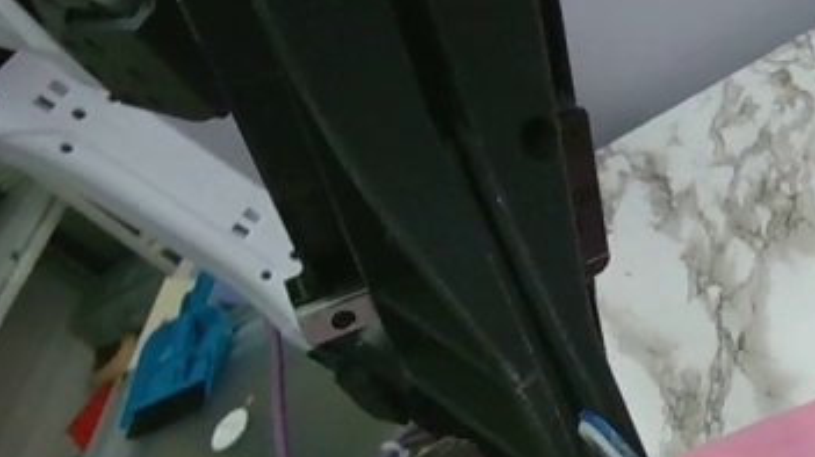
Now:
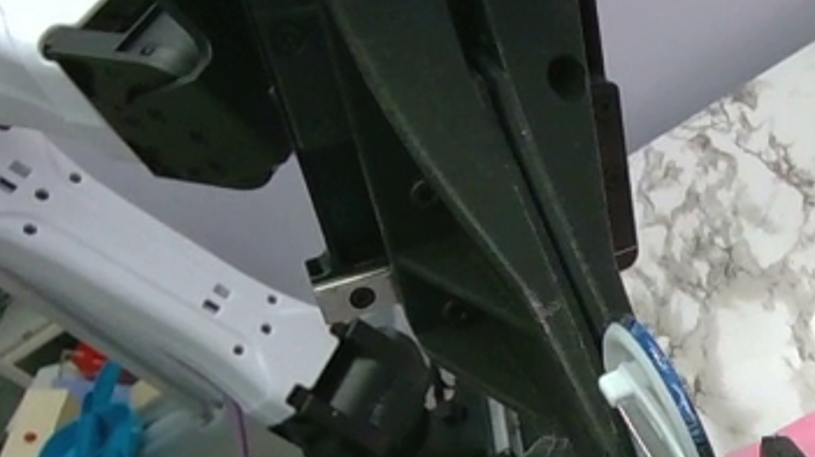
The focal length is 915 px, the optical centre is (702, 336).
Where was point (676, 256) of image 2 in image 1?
[740, 200]
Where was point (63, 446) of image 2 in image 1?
[164, 342]
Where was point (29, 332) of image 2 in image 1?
hidden
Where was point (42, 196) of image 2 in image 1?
[79, 115]
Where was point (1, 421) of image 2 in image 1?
[147, 304]
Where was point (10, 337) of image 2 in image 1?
hidden
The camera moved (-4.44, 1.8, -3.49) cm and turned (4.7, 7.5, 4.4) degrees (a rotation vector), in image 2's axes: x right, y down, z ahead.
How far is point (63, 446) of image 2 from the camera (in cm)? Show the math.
In image 1: (164, 342)
Lens distortion: too large to triangulate
Depth ≈ 89.4 cm
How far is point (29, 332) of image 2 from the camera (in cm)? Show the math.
In image 1: hidden, so can't triangulate
Depth ≈ 223.4 cm
